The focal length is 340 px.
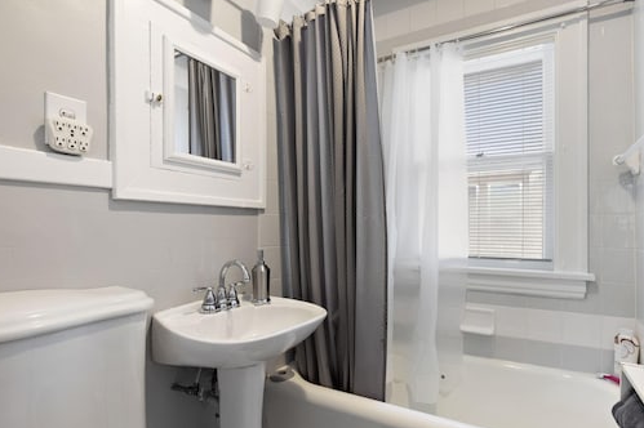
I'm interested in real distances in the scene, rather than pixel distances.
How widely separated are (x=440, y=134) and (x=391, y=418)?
1195 mm

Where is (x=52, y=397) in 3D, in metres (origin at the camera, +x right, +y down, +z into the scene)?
(-0.54, 0.38, 0.72)

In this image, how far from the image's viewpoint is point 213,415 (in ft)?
4.29

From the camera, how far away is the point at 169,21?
4.01ft

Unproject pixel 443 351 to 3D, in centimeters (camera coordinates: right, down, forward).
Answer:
(56, 63, 146)

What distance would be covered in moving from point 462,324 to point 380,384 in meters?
0.62

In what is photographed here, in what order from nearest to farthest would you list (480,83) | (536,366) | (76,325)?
(76,325) < (536,366) < (480,83)

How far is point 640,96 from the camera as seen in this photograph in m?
1.27

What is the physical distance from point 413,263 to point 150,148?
1.16 metres

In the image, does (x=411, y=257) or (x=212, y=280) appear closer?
(x=212, y=280)

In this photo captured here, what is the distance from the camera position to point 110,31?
1073 millimetres

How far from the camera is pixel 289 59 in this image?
5.18 feet

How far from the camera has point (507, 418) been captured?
1.41 m

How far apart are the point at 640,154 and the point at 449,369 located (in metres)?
1.21

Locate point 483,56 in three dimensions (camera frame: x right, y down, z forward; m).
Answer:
(0.85, -0.82, 1.72)

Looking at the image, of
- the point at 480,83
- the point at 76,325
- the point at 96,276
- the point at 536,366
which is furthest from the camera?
the point at 480,83

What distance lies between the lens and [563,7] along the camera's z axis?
1494 mm

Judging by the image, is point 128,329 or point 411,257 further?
point 411,257

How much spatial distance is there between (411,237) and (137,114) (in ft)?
3.88

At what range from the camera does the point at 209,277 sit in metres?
1.31

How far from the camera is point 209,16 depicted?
1380 mm

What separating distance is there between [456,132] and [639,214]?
2.74ft

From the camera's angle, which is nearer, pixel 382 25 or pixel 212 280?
pixel 212 280
